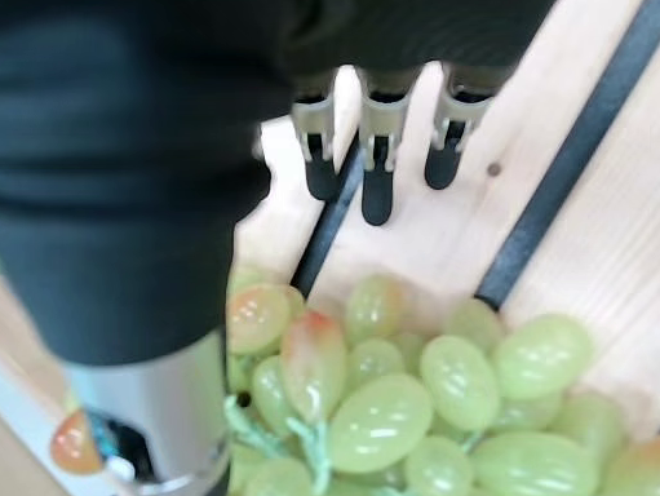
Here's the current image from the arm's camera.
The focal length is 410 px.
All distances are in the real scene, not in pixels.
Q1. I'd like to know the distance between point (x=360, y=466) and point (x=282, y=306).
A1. 70 mm

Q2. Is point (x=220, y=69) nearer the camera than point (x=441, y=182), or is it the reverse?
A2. point (x=220, y=69)

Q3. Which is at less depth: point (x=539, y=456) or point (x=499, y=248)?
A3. point (x=539, y=456)

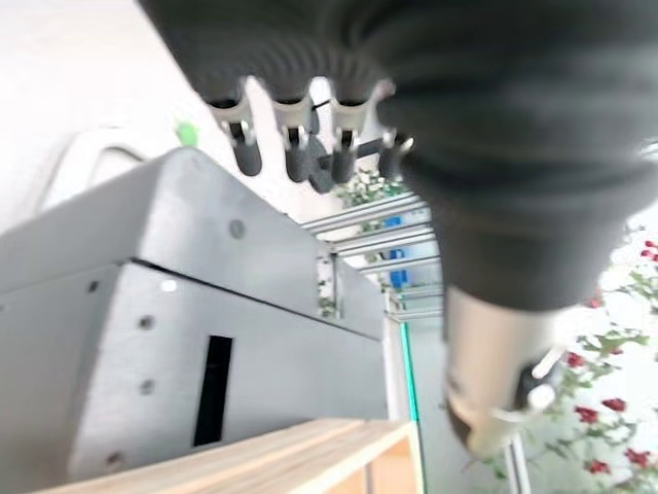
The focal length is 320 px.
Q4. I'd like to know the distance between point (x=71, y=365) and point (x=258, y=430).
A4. 171 mm

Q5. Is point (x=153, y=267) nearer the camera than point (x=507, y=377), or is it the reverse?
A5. point (x=507, y=377)

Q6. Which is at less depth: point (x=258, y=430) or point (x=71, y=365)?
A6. point (x=71, y=365)

